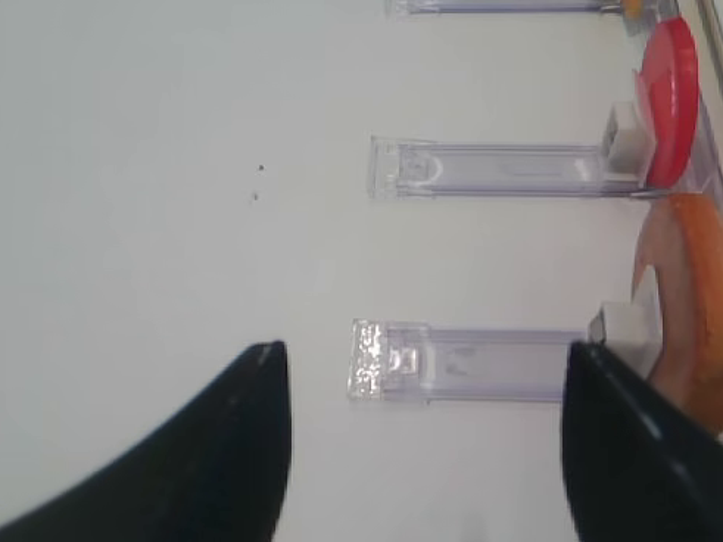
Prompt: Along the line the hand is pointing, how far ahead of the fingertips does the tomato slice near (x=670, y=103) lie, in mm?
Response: ~225 mm

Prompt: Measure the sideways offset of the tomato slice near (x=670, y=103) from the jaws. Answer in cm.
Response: 12 cm right

